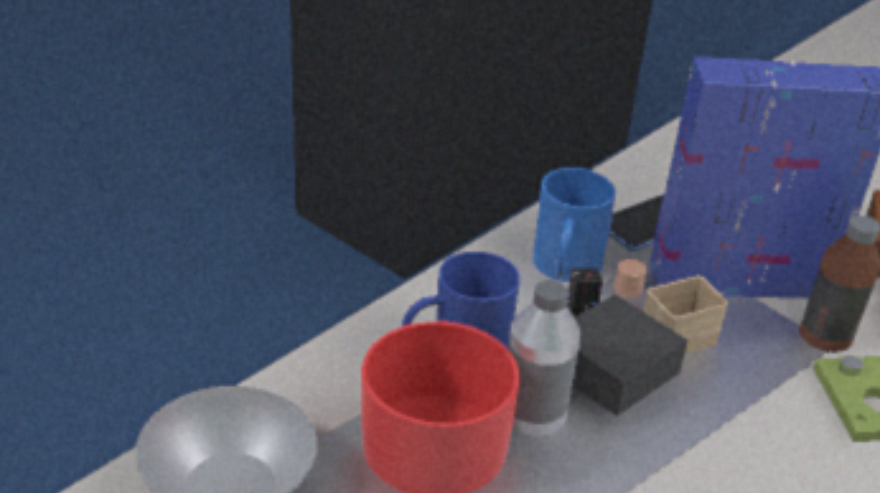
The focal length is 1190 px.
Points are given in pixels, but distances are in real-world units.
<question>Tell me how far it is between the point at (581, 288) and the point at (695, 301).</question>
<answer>~13.4 cm</answer>
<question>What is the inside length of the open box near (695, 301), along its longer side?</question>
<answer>~6.5 cm</answer>
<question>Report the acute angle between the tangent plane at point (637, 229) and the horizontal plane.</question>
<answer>~1 degree</answer>
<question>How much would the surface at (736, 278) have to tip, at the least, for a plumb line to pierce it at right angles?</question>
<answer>~90 degrees</answer>
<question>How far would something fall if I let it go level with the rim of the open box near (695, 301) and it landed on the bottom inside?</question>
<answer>~5.1 cm</answer>
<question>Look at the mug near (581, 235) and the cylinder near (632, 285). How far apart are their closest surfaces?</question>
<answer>~2.4 cm</answer>
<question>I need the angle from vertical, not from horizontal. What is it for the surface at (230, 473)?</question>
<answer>~90 degrees</answer>
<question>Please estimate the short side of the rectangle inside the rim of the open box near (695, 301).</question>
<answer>~4.8 cm</answer>
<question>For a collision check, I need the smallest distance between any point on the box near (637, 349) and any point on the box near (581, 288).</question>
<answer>~1.0 cm</answer>
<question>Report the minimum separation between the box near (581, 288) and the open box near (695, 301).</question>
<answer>~4.6 cm</answer>
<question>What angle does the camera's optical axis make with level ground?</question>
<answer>~35 degrees</answer>
